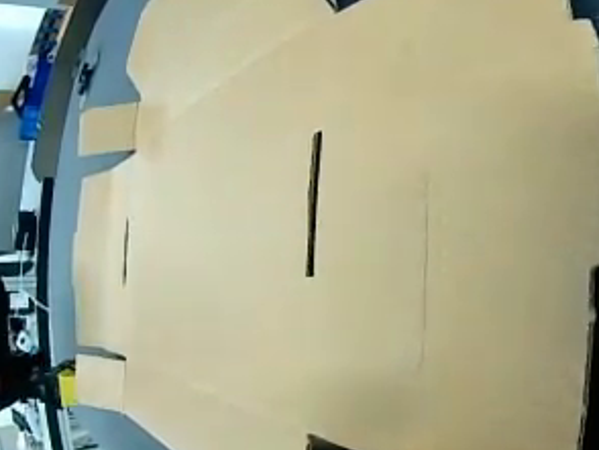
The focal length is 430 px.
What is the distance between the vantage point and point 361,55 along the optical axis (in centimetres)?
12.4

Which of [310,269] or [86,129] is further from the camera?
[86,129]

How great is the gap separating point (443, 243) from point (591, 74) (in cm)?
4.8

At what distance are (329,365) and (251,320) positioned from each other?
0.138 feet

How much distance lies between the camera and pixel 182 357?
194mm

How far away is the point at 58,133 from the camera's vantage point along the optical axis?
1.633 meters

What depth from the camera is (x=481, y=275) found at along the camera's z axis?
7.9 cm

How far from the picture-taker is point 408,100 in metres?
0.106

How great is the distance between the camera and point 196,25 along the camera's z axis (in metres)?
0.240

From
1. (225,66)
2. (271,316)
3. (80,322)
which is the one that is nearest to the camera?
(271,316)

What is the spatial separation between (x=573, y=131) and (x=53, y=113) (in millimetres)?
1988

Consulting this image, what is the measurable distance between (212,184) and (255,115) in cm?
3.7

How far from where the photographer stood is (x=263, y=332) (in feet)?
0.467

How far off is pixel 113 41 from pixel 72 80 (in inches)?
60.84

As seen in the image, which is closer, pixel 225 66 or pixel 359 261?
pixel 359 261

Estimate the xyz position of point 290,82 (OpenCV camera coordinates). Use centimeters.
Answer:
(-0.5, -5.2, 15.1)

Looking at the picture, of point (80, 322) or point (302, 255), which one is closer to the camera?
point (302, 255)

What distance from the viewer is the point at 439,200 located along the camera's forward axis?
0.092 meters

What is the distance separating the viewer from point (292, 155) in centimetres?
14.3

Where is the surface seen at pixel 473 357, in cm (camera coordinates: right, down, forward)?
(3.5, 2.6, 7.8)

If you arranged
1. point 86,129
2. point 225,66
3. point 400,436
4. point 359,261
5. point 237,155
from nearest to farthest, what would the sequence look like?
point 400,436 → point 359,261 → point 237,155 → point 225,66 → point 86,129

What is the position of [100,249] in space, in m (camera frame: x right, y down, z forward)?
(-0.160, 0.011, 0.320)

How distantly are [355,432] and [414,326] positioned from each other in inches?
1.39
